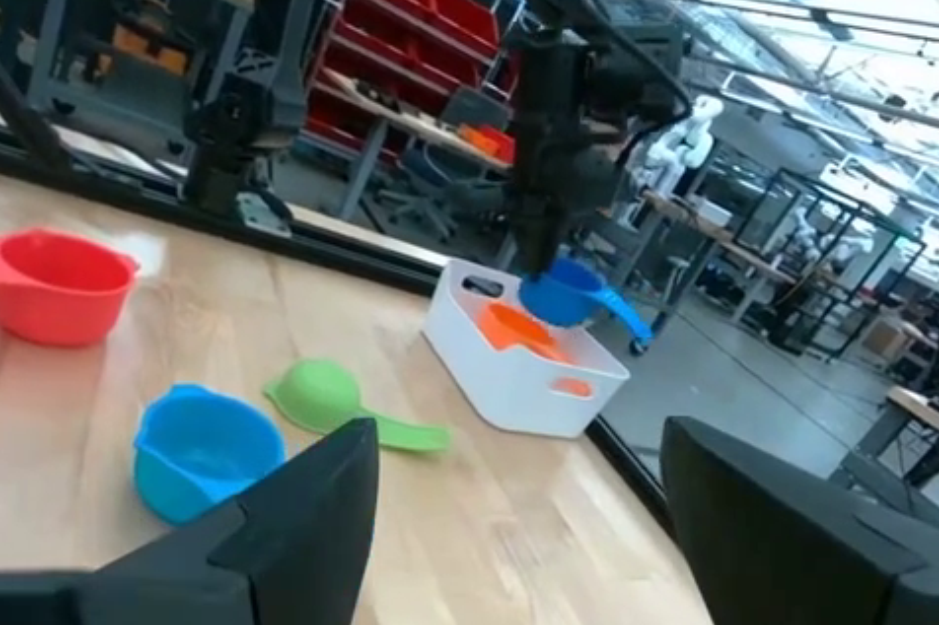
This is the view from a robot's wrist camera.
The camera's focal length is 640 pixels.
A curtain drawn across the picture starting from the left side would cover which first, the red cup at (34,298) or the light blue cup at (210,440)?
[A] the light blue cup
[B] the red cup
[B] the red cup
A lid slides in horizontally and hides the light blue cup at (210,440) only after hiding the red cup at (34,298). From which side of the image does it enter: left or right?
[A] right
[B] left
[B] left
